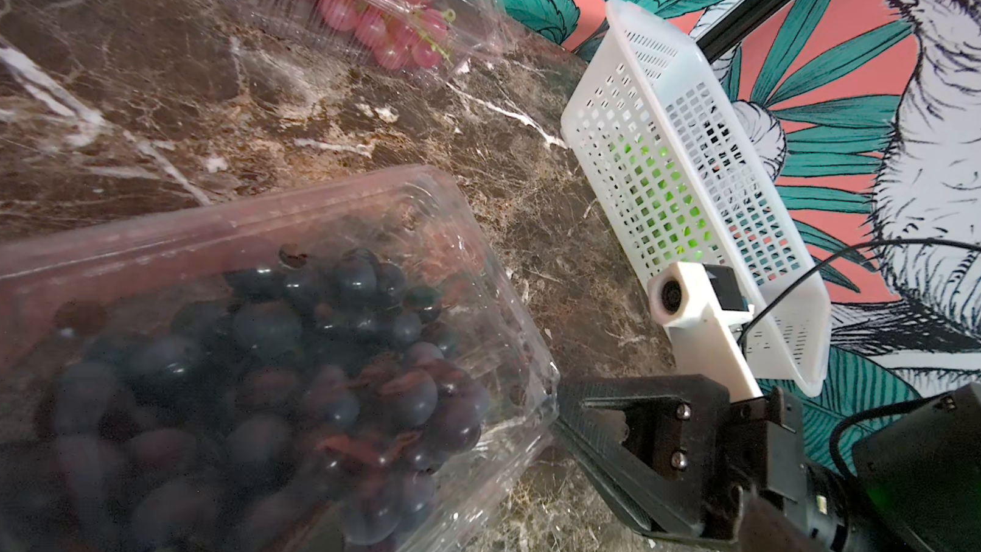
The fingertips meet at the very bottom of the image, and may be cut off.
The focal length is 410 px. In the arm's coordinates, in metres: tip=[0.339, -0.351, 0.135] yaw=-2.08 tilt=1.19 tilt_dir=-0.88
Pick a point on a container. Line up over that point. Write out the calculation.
Container: at (397, 2)
Going straight down, the gripper lands at: (343, 544)
Offset right in the picture ≈ -0.054 m, after correcting for the viewing angle (in raw pixels, the point is right of the landing spot)
Offset up in the picture ≈ 0.241 m
Picture right, in the arm's axes = (cos(yaw), sin(yaw)) = (cos(-2.08), sin(-2.08)) = (-0.487, -0.873)
Picture up, in the arm's axes = (-sin(yaw), cos(yaw)) = (0.873, -0.487)
Move = offset right · picture right + offset up · picture up = -0.054 · (-0.487, -0.873) + 0.241 · (0.873, -0.487) = (0.237, -0.070) m
Goal = tip + move = (0.339, -0.351) + (0.237, -0.070) = (0.576, -0.421) m
Length of the move = √(0.237² + (-0.070)²) = 0.247 m
Lined up before moving (within 0.02 m)? 0.247 ≥ 0.02, so no
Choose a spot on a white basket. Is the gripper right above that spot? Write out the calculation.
White basket: at (653, 131)
Going straight down, the gripper lands at: (343, 544)
Offset right in the picture ≈ 0.139 m
Offset up in the picture ≈ 0.266 m
Picture right, in the arm's axes = (cos(yaw), sin(yaw)) = (cos(-2.08), sin(-2.08)) = (-0.487, -0.873)
Picture up, in the arm's axes = (-sin(yaw), cos(yaw)) = (0.873, -0.487)
Move = offset right · picture right + offset up · picture up = 0.139 · (-0.487, -0.873) + 0.266 · (0.873, -0.487) = (0.165, -0.251) m
Goal = tip + move = (0.339, -0.351) + (0.165, -0.251) = (0.504, -0.602) m
Length of the move = √(0.165² + (-0.251)²) = 0.300 m
Lined up (within 0.02 m)? 0.300 ≥ 0.02, so no
